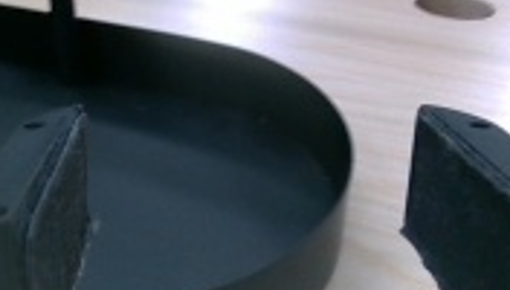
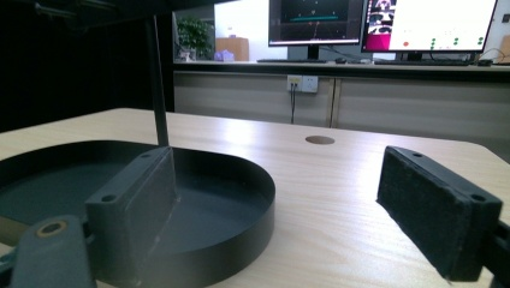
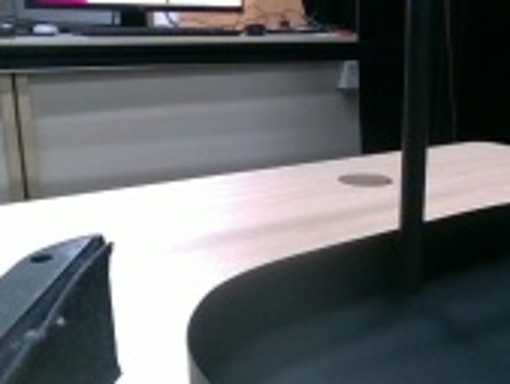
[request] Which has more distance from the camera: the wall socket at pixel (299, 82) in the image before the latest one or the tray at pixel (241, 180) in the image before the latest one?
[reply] wall socket
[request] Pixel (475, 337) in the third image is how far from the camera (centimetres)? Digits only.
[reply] 27.8
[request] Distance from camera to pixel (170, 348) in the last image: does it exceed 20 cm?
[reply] Yes.
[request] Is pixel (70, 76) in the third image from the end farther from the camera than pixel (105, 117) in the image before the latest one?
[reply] No.
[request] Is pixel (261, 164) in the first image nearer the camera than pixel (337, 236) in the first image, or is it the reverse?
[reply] pixel (337, 236) in the first image
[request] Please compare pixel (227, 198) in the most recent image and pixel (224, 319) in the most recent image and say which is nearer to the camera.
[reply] pixel (224, 319) in the most recent image
